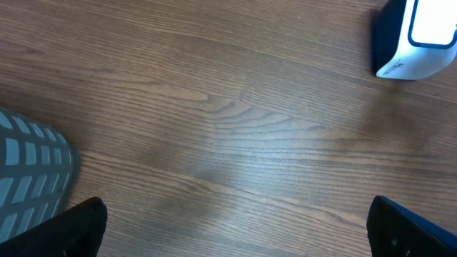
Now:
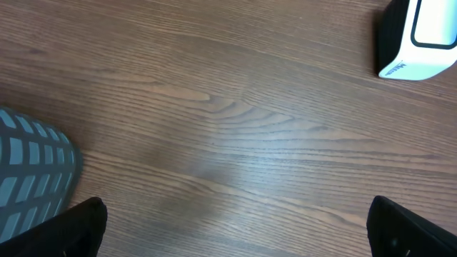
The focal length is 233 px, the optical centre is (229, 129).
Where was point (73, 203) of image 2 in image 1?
[70, 203]
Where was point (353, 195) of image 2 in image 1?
[351, 194]
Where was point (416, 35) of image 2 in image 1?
[413, 35]
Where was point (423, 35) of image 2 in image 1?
[420, 35]
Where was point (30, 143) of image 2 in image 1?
[26, 143]
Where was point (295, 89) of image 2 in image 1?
[293, 89]
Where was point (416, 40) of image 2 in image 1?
[413, 40]
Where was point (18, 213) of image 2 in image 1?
[15, 214]
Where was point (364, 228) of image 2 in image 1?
[363, 227]
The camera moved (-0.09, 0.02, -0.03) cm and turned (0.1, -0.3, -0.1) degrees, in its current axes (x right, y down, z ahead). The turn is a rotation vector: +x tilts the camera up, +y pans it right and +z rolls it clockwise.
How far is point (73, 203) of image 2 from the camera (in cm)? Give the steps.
In image 1: (70, 203)
Lens distortion: small
Without the rotation = (70, 203) rotated by (-0.1, 0.3, 0.1) degrees = (72, 203)
Parallax in x = 72 − 73 = -1 px, too small to triangulate
Depth ≈ 31.4 cm
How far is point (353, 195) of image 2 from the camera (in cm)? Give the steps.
In image 1: (351, 194)
Lens distortion: small
Without the rotation = (351, 194) rotated by (-0.1, 0.3, 0.1) degrees = (353, 195)
Parallax in x = 353 − 353 = 0 px, too small to triangulate
Depth ≈ 34.6 cm
